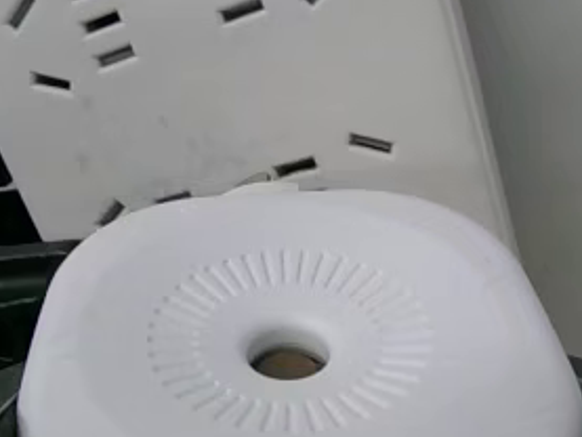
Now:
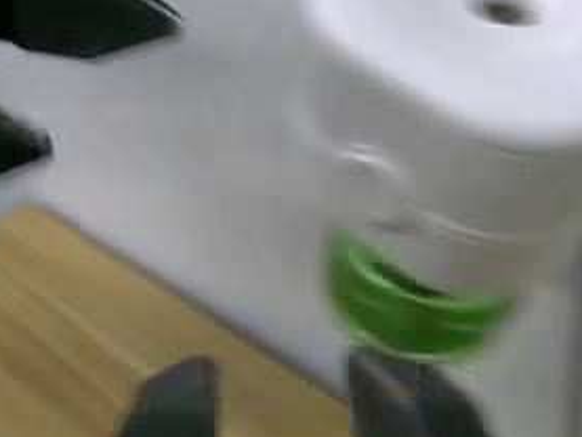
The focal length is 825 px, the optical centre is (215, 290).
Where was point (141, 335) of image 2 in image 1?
out of view
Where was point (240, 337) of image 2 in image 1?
hidden
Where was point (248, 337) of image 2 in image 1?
hidden
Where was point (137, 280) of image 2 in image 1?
out of view
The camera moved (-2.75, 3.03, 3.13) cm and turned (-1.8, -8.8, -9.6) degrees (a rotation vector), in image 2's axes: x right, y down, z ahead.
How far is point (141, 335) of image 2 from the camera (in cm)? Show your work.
In image 1: out of view, so can't triangulate
Estimated depth: about 53.0 cm
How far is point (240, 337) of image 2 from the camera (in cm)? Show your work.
In image 1: hidden, so can't triangulate
Estimated depth: about 51.2 cm
